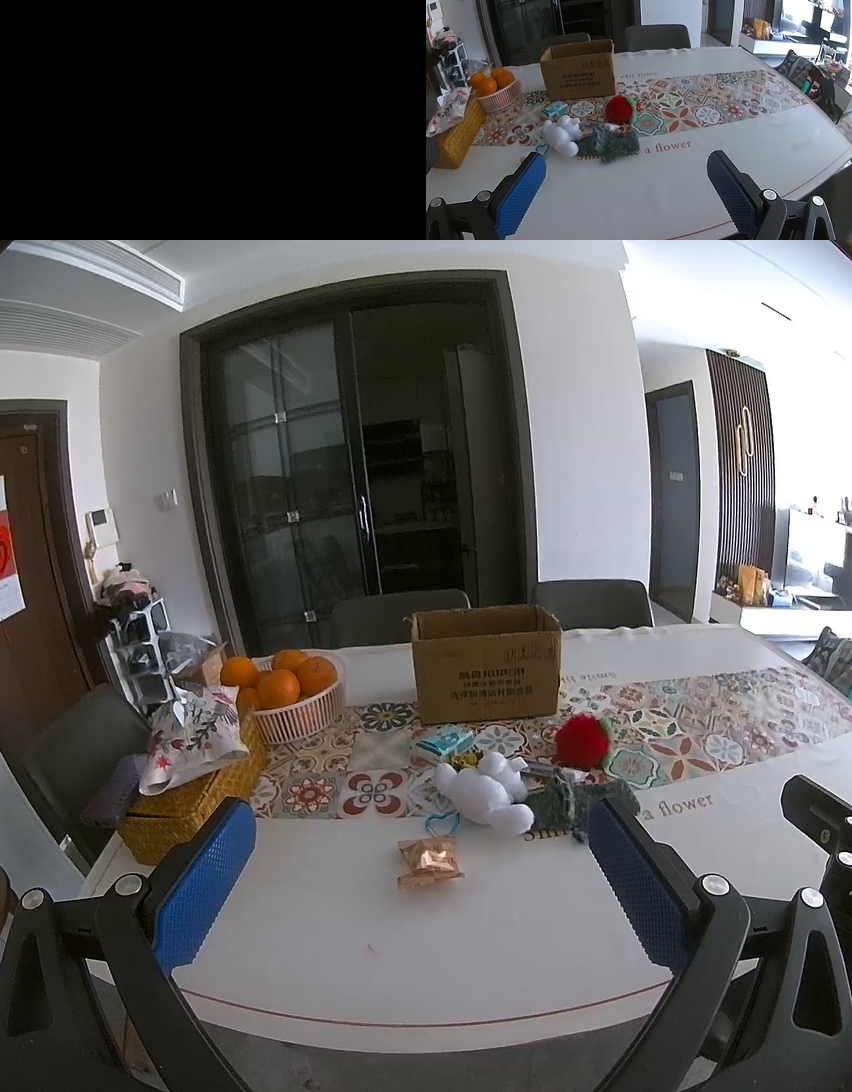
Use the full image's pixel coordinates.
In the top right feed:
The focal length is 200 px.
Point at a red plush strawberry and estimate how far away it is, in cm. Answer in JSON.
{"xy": [620, 109], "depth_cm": 51.8}
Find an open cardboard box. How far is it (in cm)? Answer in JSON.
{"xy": [578, 72], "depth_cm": 59.0}
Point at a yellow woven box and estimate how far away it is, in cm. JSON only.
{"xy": [457, 135], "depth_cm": 40.8}
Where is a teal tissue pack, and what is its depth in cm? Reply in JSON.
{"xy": [555, 109], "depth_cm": 55.8}
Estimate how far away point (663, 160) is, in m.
0.42
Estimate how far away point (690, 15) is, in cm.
166.8
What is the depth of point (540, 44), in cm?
94.1
